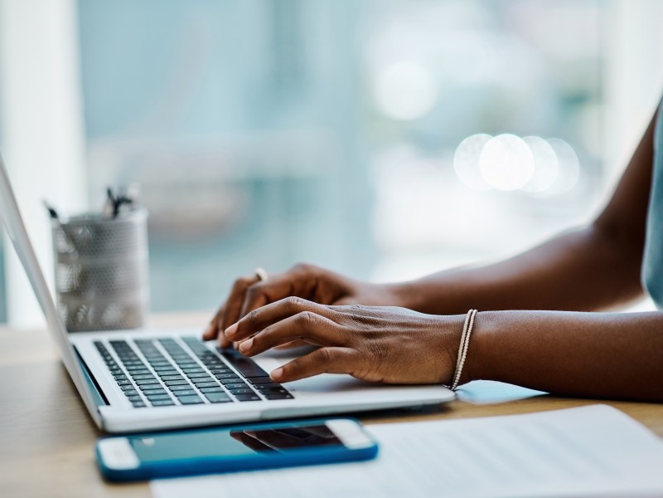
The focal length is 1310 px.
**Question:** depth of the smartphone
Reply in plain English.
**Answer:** Roughly 71.1 centimetres.

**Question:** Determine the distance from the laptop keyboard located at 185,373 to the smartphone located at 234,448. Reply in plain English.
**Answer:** 15.1 centimetres or so.

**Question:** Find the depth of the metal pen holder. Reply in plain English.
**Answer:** 107.6 centimetres or so.

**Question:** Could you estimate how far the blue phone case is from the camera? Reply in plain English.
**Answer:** Close to 69.6 centimetres.

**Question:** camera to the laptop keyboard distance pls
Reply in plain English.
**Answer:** Somewhere near 85.4 centimetres.

